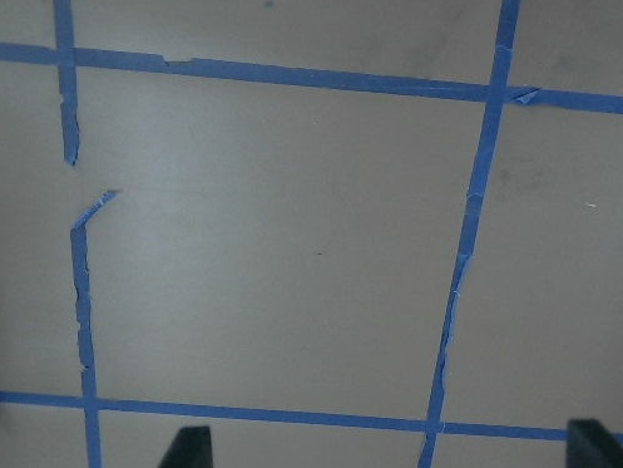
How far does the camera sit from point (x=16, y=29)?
roughly 32.5 centimetres
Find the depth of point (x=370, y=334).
roughly 39.1 centimetres
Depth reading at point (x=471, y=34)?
roughly 31.7 centimetres
